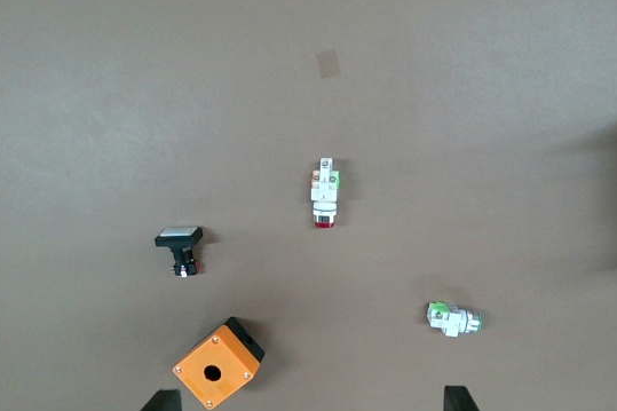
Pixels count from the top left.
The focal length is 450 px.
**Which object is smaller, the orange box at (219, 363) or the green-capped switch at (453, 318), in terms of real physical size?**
The green-capped switch

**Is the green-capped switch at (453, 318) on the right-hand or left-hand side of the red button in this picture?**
Right

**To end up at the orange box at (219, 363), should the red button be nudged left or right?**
Left

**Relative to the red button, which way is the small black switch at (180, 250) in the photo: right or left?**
Left

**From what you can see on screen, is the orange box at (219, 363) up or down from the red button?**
Down

